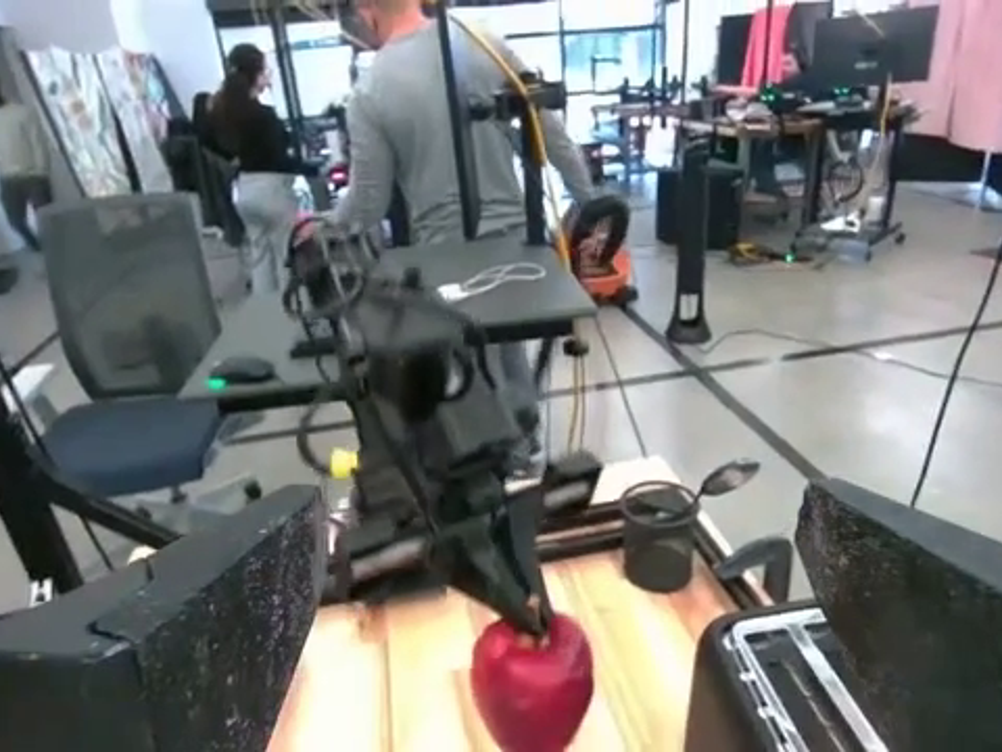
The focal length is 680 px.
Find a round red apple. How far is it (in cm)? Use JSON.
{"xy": [529, 671], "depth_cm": 37.9}
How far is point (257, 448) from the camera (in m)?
2.80
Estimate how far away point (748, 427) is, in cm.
261.5
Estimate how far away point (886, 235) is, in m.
4.43
